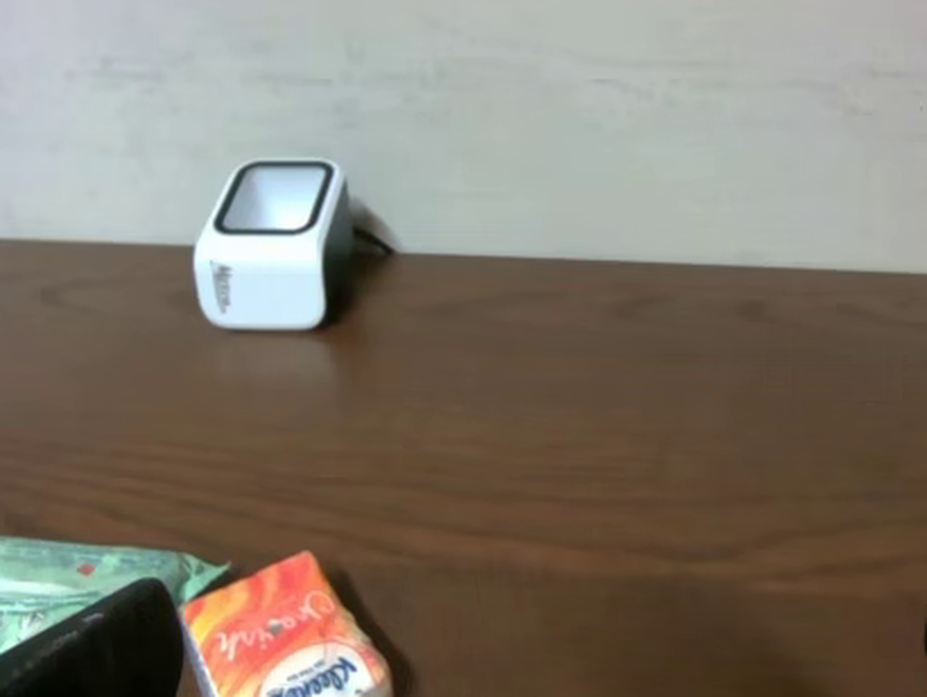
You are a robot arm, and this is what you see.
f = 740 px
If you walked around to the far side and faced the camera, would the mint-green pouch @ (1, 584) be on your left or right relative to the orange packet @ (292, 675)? right
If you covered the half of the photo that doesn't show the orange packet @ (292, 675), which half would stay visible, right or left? left
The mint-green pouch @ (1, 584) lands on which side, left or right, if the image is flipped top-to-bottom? left
